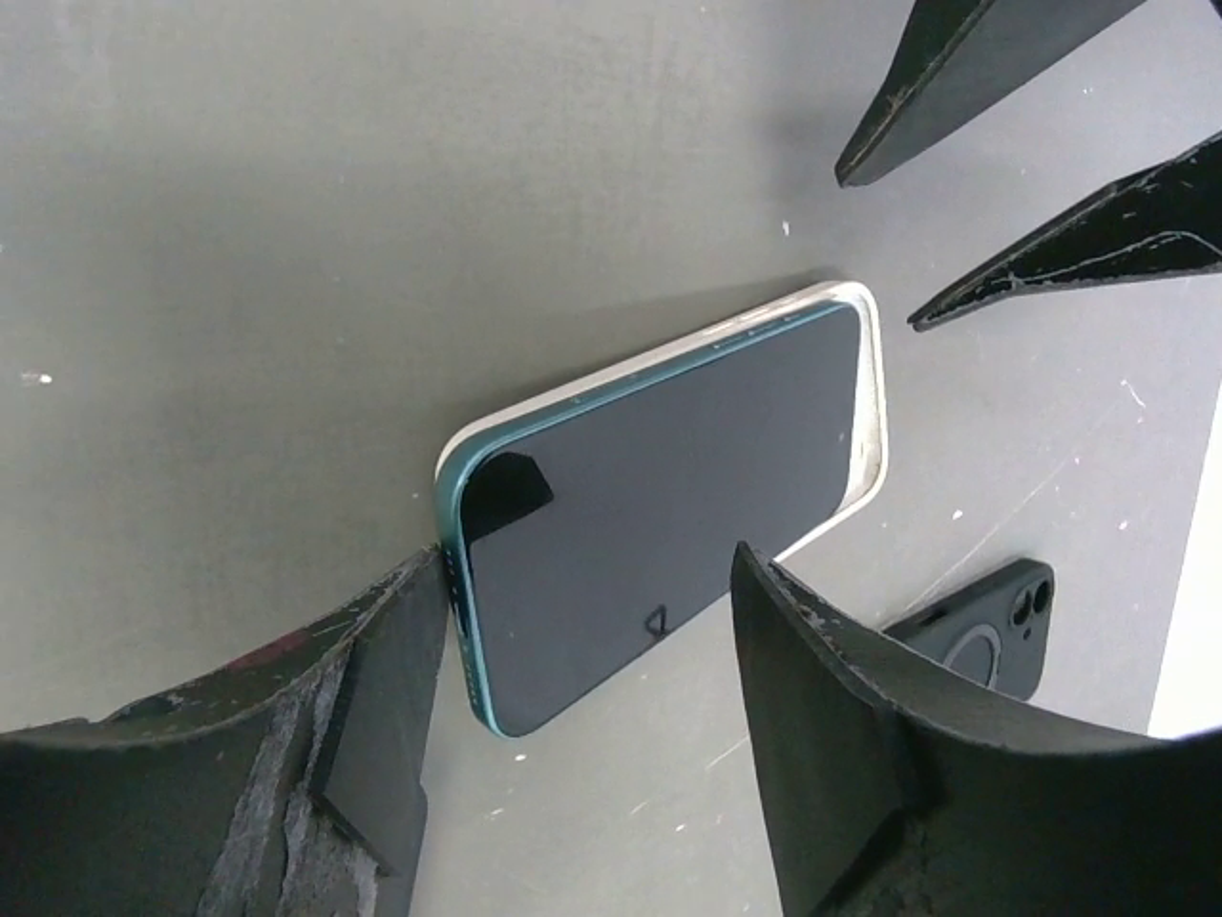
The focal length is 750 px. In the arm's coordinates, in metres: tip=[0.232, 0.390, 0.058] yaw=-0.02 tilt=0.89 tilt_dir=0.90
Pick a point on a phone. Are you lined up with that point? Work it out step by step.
Phone: pixel (600, 501)
Going straight down, the gripper lands at: (521, 533)
Gap right in the image ≈ 0.023 m
Gap up in the image ≈ 0.004 m
Image right, in the arm's axes = (cos(yaw), sin(yaw)) = (cos(-0.02), sin(-0.02)) = (1.000, -0.020)
Image up, in the arm's axes = (-sin(yaw), cos(yaw)) = (0.020, 1.000)
Move = gap right · image right + gap up · image up = 0.023 · (1.000, -0.020) + 0.004 · (0.020, 1.000) = (0.023, 0.004) m
New position = tip + move = (0.232, 0.390) + (0.023, 0.004) = (0.255, 0.394) m
Length of the move = √(0.023² + 0.004²) = 0.023 m
Lined up (within 0.02 m)? 0.023 ≥ 0.02, so no
